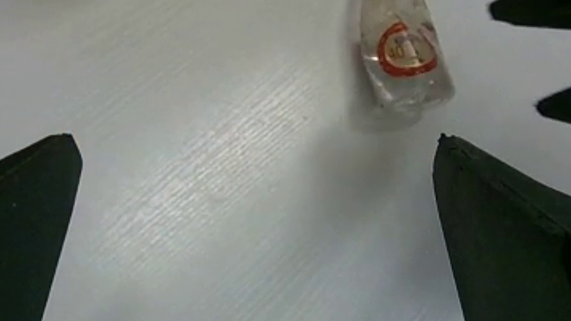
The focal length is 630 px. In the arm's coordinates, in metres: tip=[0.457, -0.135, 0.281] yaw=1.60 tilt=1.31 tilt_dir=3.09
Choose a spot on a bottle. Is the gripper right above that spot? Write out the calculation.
Bottle: pixel (401, 50)
Going straight down, the gripper lands at: (139, 277)
Gap right in the picture ≈ 0.171 m
Gap up in the picture ≈ 0.158 m
Picture right, in the arm's axes = (cos(yaw), sin(yaw)) = (cos(1.60), sin(1.60)) = (-0.029, 1.000)
Picture up, in the arm's axes = (-sin(yaw), cos(yaw)) = (-1.000, -0.029)
Move = gap right × picture right + gap up × picture up = 0.171 × (-0.029, 1.000) + 0.158 × (-1.000, -0.029) = (-0.163, 0.166) m
Goal = tip + move = (0.457, -0.135) + (-0.163, 0.166) = (0.294, 0.031) m
Distance to move = √((-0.163)² + 0.166²) = 0.233 m
Lined up (within 0.02 m)? 0.233 ≥ 0.02, so no
